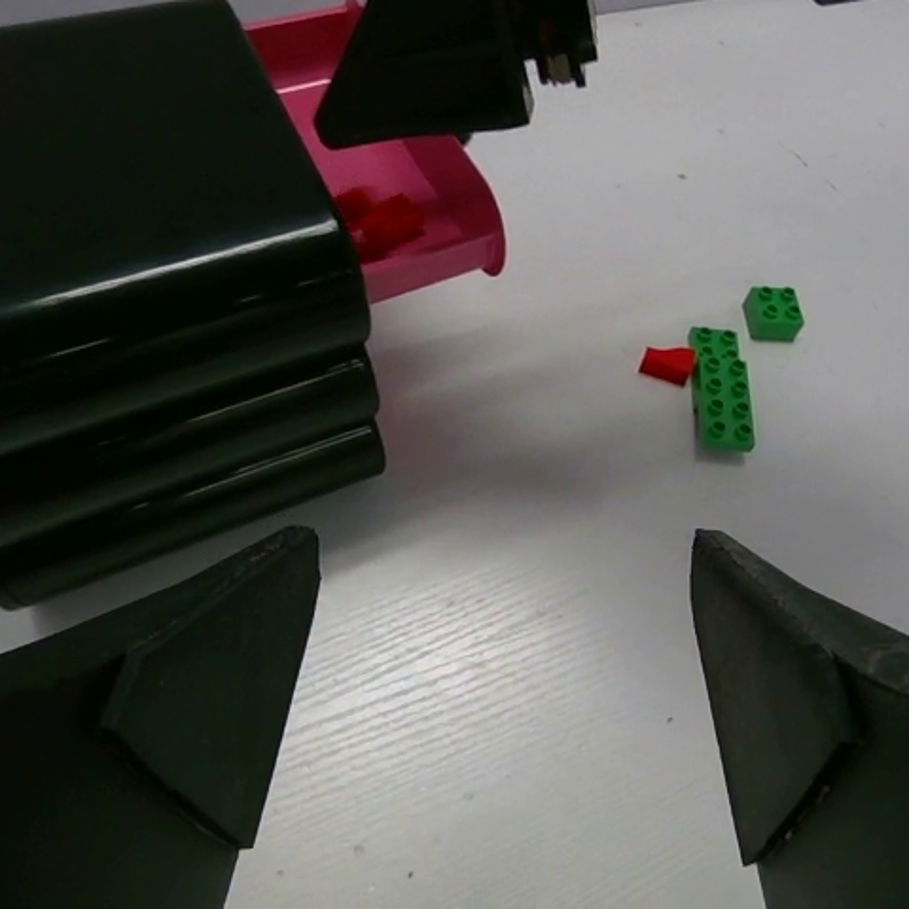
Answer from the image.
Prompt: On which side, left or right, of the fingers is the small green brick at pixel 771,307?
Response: Right.

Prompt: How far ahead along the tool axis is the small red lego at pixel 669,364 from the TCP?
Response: 26.9 centimeters.

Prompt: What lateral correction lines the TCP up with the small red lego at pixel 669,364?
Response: Right: 9.4 centimeters.

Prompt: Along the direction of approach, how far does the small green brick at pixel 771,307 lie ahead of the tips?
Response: 31.8 centimeters.

